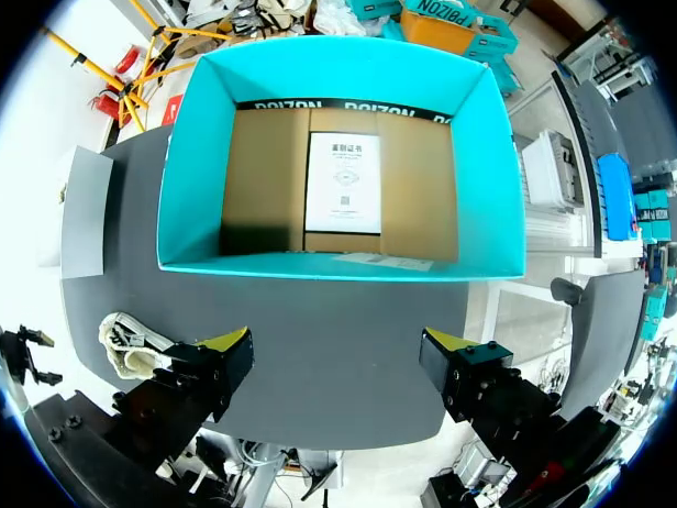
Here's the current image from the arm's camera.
(1) Work out which of the spot at pixel column 436, row 65 and the spot at pixel column 429, row 234 is closer to the camera.
Solution: In the comparison between the spot at pixel column 436, row 65 and the spot at pixel column 429, row 234, the closer to the camera is the spot at pixel column 436, row 65.
(2) Work out which of the spot at pixel column 311, row 444 and the spot at pixel column 217, row 412 is closer to the camera.
Solution: In the comparison between the spot at pixel column 311, row 444 and the spot at pixel column 217, row 412, the closer to the camera is the spot at pixel column 217, row 412.
(3) Estimate how far the white card at column 343, row 184 lies from the spot at pixel column 429, row 234 in the physical scene. Use inches.
Solution: The Euclidean distance from the spot at pixel column 429, row 234 to the white card at column 343, row 184 measures 6.1 inches.
